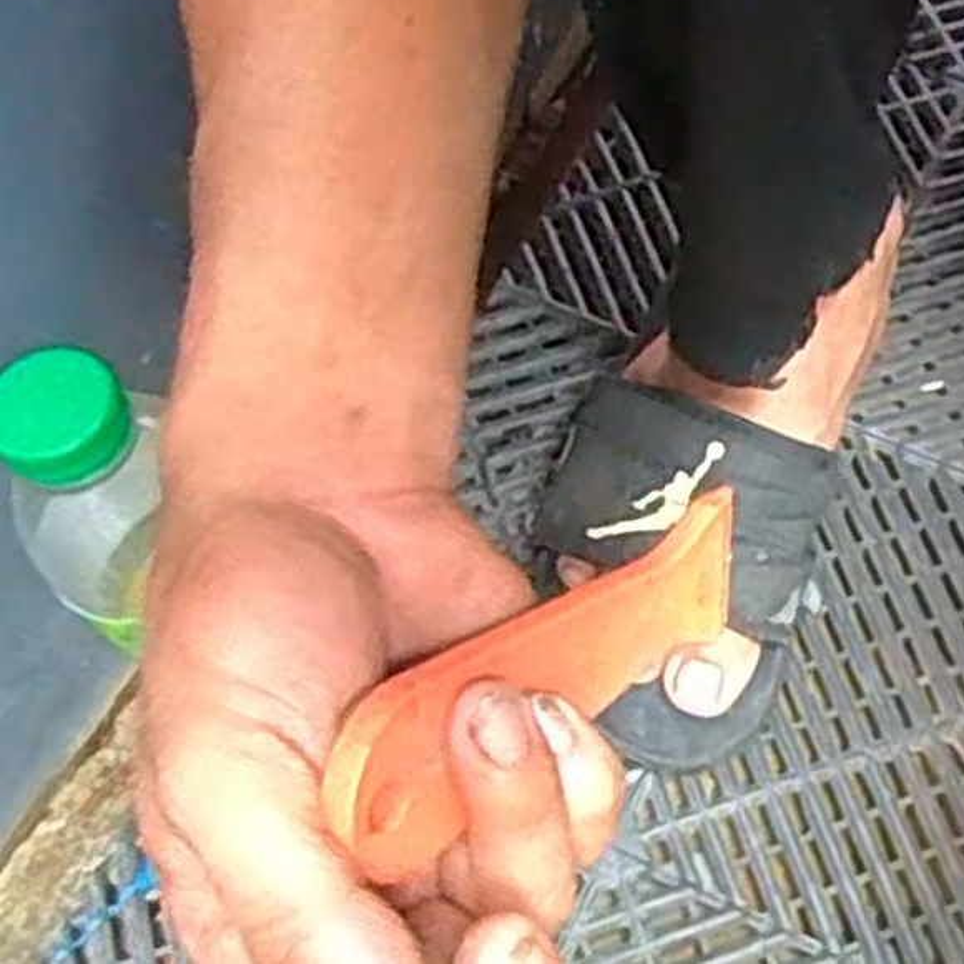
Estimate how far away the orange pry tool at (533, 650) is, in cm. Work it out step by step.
Edge pixels: (329, 833), (732, 508)
Real span parallel to the image plane ≈ 11.0 cm
Apparent span = √((732 − 329)² + (833 − 508)²) = 518 px
Focal length ≈ 1330 px
Depth = focal length × real span ÷ apparent span = 1330 × 11.0 ÷ 518 = 28.2 cm
